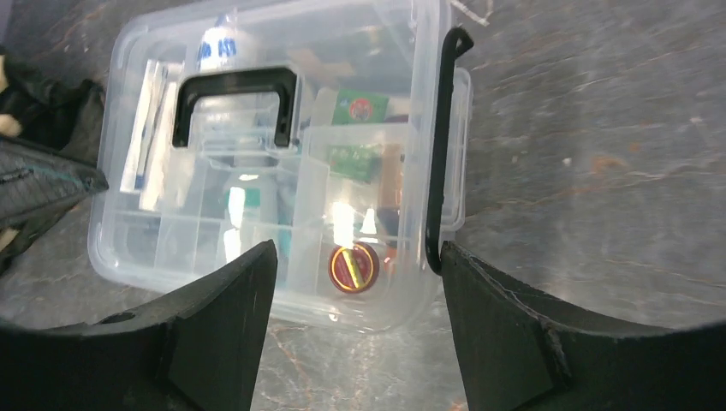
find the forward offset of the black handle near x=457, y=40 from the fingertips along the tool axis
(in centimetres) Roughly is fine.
7 centimetres
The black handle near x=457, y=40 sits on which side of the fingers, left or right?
Right
